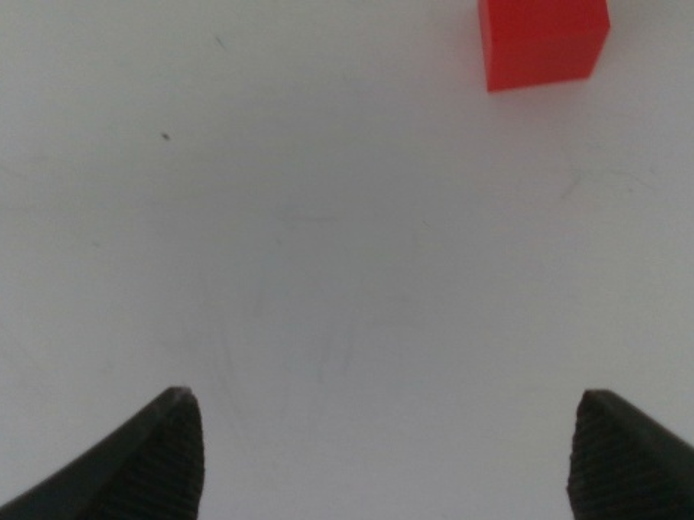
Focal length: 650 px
Could you estimate how far the red cube near (542, 41) is from the fingertips of the gripper?
(1) 131 mm (2) 617 mm (3) 368 mm (4) 220 mm
(4) 220 mm
